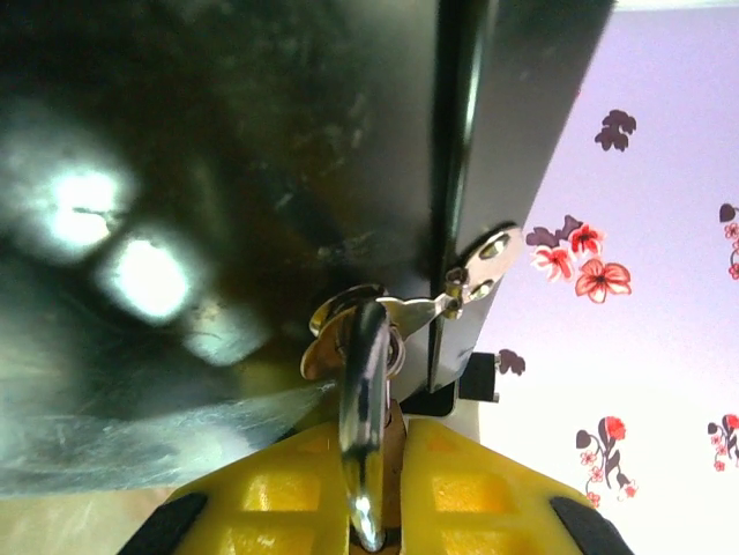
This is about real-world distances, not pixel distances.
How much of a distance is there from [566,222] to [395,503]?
589mm

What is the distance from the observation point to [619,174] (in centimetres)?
59.4

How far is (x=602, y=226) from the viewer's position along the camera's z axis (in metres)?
0.592

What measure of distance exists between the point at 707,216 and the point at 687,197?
34 mm

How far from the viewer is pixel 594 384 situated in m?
0.580

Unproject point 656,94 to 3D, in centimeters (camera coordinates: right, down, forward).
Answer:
(38.0, -24.2, 59.4)

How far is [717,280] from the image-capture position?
0.571 metres

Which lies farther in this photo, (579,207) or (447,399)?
(579,207)

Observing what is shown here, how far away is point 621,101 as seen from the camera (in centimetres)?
59.9

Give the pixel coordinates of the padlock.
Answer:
[364, 393]

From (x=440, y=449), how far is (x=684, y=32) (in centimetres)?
74.3

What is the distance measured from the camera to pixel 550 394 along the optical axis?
0.585m

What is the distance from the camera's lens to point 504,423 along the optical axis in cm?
58.8

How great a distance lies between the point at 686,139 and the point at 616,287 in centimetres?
21.5

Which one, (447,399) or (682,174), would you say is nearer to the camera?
(447,399)

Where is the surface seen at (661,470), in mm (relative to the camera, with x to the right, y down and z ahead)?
(365, 241, 563)

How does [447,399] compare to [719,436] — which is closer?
[447,399]

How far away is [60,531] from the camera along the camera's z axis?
0.637 ft
